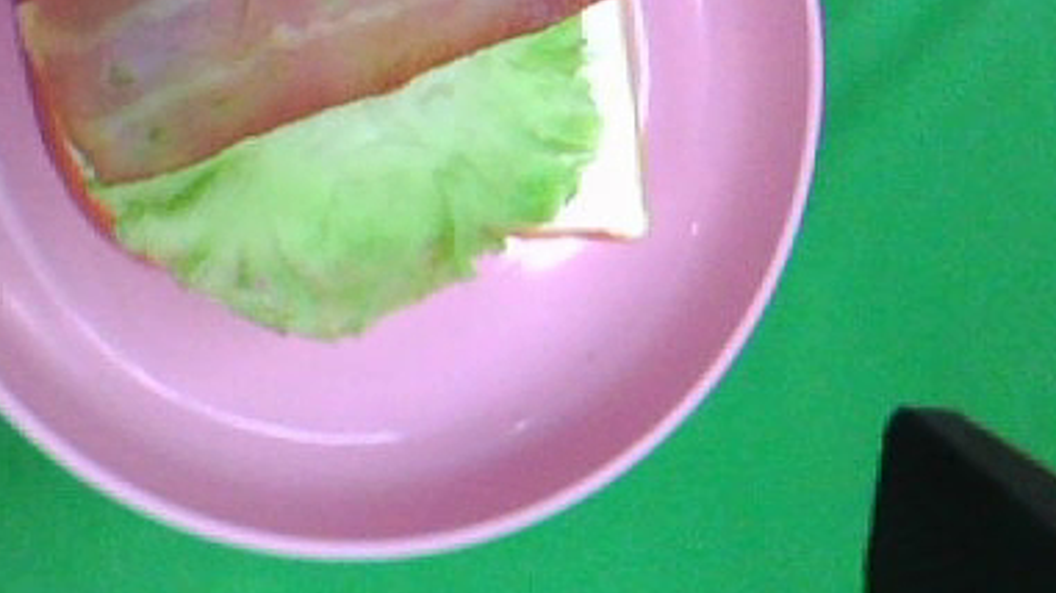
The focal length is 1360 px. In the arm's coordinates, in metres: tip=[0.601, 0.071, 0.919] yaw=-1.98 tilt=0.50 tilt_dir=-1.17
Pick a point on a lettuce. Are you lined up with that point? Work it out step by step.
Lettuce: pixel (370, 203)
Going straight down, the gripper lands at: (90, 293)
Error right in the image ≈ 0.055 m
Error up in the image ≈ 0.019 m
Image right, in the arm's axes = (cos(yaw), sin(yaw)) = (cos(-1.98), sin(-1.98)) = (-0.398, -0.917)
Image up, in the arm's axes = (-sin(yaw), cos(yaw)) = (0.917, -0.398)
Move = error right × image right + error up × image up = 0.055 × (-0.398, -0.917) + 0.019 × (0.917, -0.398) = (-0.004, -0.058) m
New position = tip + move = (0.601, 0.071) + (-0.004, -0.058) = (0.597, 0.013) m
Distance to move = √((-0.004)² + (-0.058)²) = 0.058 m
Lined up (within 0.02 m)? 0.058 ≥ 0.02, so no
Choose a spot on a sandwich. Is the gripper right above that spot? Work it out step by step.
Sandwich: pixel (328, 9)
Going straight down, the gripper lands at: (90, 293)
Error right in the image ≈ 0.043 m
Error up in the image ≈ 0.060 m
Image right, in the arm's axes = (cos(yaw), sin(yaw)) = (cos(-1.98), sin(-1.98)) = (-0.398, -0.917)
Image up, in the arm's axes = (-sin(yaw), cos(yaw)) = (0.917, -0.398)
Move = error right × image right + error up × image up = 0.043 × (-0.398, -0.917) + 0.060 × (0.917, -0.398) = (0.038, -0.063) m
New position = tip + move = (0.601, 0.071) + (0.038, -0.063) = (0.639, 0.008) m
Distance to move = √(0.038² + (-0.063)²) = 0.074 m
Lined up (within 0.02 m)? 0.074 ≥ 0.02, so no
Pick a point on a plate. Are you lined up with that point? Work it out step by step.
Plate: pixel (439, 430)
Going straight down, the gripper lands at: (90, 293)
Error right in the image ≈ 0.077 m
Error up in the image ≈ -0.033 m
Image right, in the arm's axes = (cos(yaw), sin(yaw)) = (cos(-1.98), sin(-1.98)) = (-0.398, -0.917)
Image up, in the arm's axes = (-sin(yaw), cos(yaw)) = (0.917, -0.398)
Move = error right × image right + error up × image up = 0.077 × (-0.398, -0.917) + (-0.033) × (0.917, -0.398) = (-0.061, -0.057) m
New position = tip + move = (0.601, 0.071) + (-0.061, -0.057) = (0.540, 0.014) m
Distance to move = √((-0.061)² + (-0.057)²) = 0.083 m
Lined up (within 0.02 m)? 0.083 ≥ 0.02, so no
